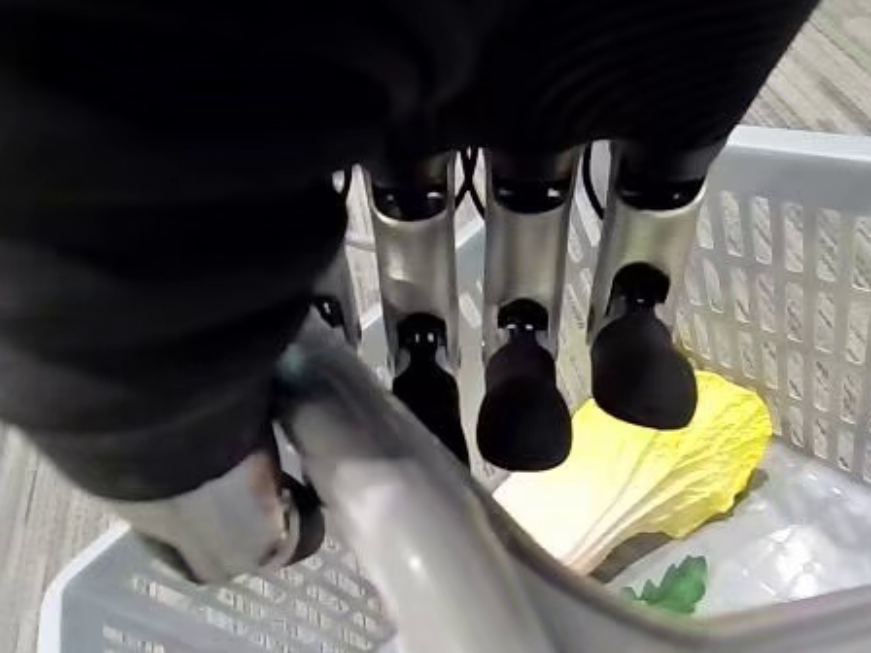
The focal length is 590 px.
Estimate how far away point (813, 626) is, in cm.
9.8
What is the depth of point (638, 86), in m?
0.075
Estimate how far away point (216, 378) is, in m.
0.065
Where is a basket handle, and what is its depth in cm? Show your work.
Pixel: (397, 494)
Opposite edges: (393, 620), (511, 562)
Apparent size = √((511 − 393)² + (620 − 562)²) = 131 px
Real size ≈ 1.7 cm
Distance from the camera = focal length × real size ÷ apparent size = 590 × 1.7 ÷ 131 = 7.7 cm
